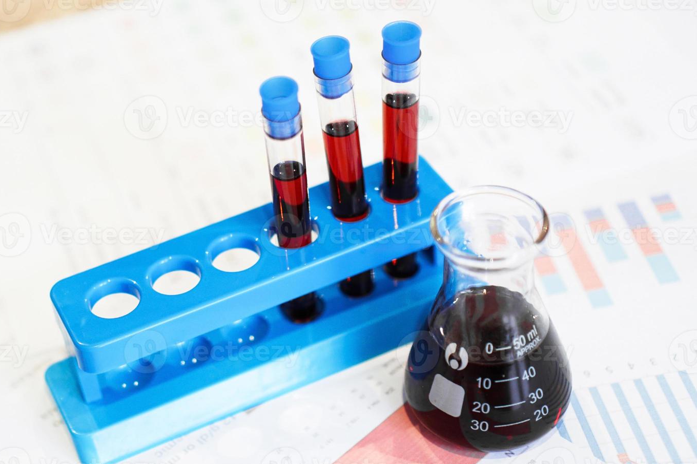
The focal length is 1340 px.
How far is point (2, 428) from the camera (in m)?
0.41
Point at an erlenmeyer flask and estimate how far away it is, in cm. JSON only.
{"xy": [489, 327], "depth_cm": 37.0}
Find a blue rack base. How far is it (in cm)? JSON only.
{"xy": [242, 365], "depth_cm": 40.4}
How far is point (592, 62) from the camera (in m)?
0.51
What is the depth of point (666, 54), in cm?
50.7
